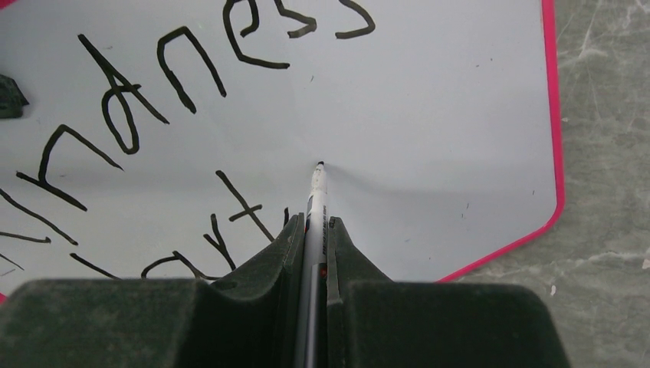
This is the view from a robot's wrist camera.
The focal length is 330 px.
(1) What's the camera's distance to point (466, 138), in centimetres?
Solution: 19.7 centimetres
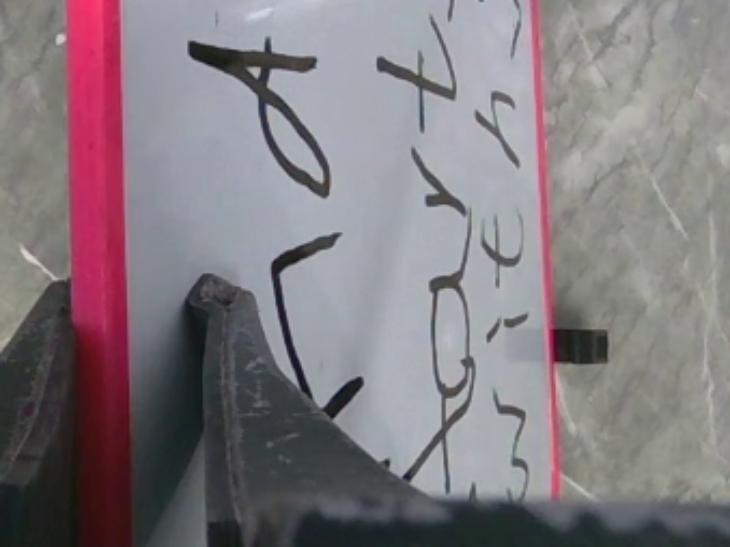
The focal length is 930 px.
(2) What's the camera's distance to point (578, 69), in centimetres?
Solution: 40.2 centimetres
